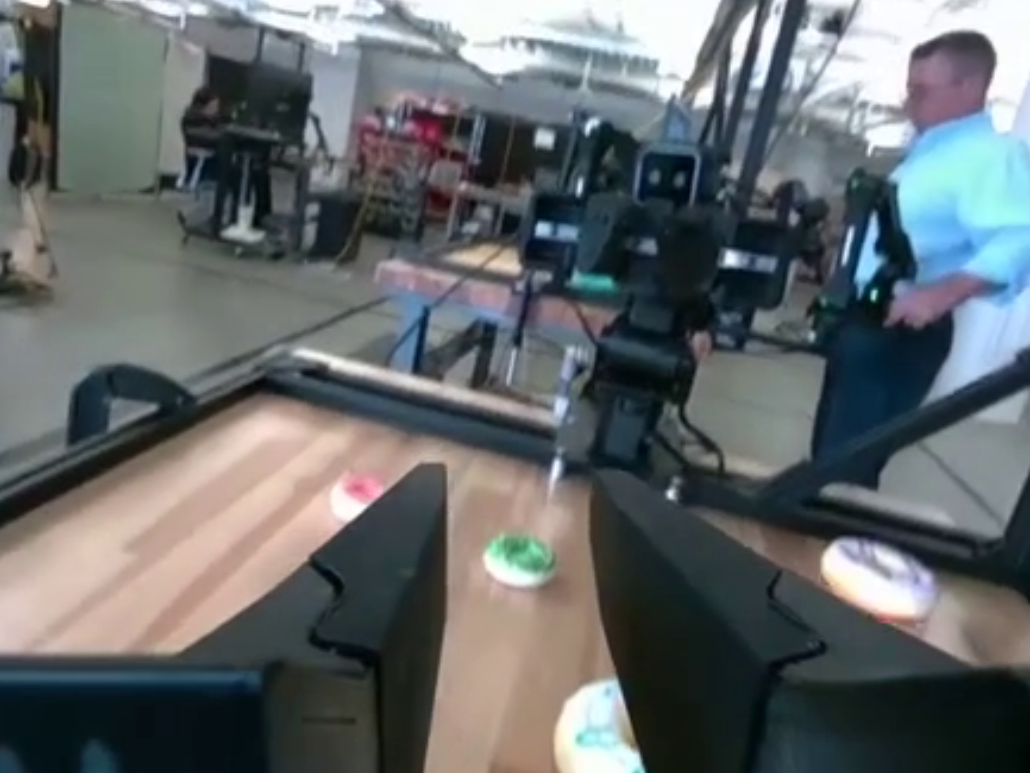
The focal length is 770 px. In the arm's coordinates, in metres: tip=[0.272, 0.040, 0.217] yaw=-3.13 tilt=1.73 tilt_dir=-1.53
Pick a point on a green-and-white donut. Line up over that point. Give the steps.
Green-and-white donut: at (519, 557)
Spot straight below the gripper: below the picture
Offset right in the picture ~ 0.062 m
Offset up in the picture ~ 0.398 m
Picture right, in the arm's axes = (cos(yaw), sin(yaw)) = (cos(-3.13), sin(-3.13)) = (-1.000, -0.012)
Picture up, in the arm's axes = (-sin(yaw), cos(yaw)) = (0.012, -1.000)
Move = offset right * picture right + offset up * picture up = 0.062 * (-1.000, -0.012) + 0.398 * (0.012, -1.000) = (-0.057, -0.399) m
Target = tip + move = (0.272, 0.040) + (-0.057, -0.399) = (0.215, -0.359) m
Length of the move = sqrt((-0.057)**2 + (-0.399)**2) = 0.403 m
Lined up before the move (within 0.02 m)? 0.403 >= 0.02, so no
